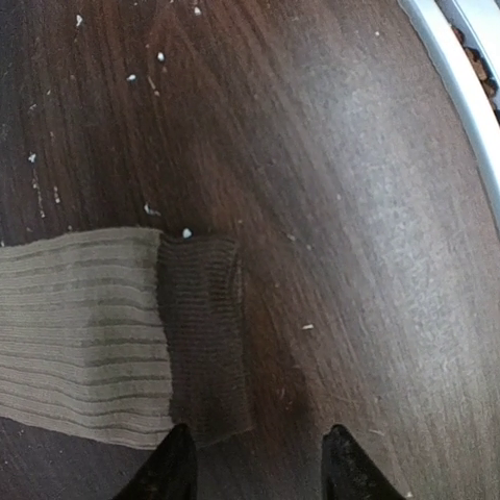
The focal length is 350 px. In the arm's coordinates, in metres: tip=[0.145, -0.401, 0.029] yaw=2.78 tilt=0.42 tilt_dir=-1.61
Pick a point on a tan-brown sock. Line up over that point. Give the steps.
Tan-brown sock: pixel (41, 333)
Where the gripper would land: (267, 411)
Offset right in the image ≈ -0.092 m
Offset up in the image ≈ 0.022 m
Image right, in the arm's axes = (cos(yaw), sin(yaw)) = (cos(2.78), sin(2.78)) = (-0.935, 0.354)
Image up, in the arm's axes = (-sin(yaw), cos(yaw)) = (-0.354, -0.935)
Move = offset right × image right + offset up × image up = -0.092 × (-0.935, 0.354) + 0.022 × (-0.354, -0.935) = (0.078, -0.053) m
Goal = tip + move = (0.145, -0.401) + (0.078, -0.053) = (0.223, -0.454) m
Distance to move = √(0.078² + (-0.053)²) = 0.094 m
Lined up to begin with (within 0.02 m)? 0.094 ≥ 0.02, so no
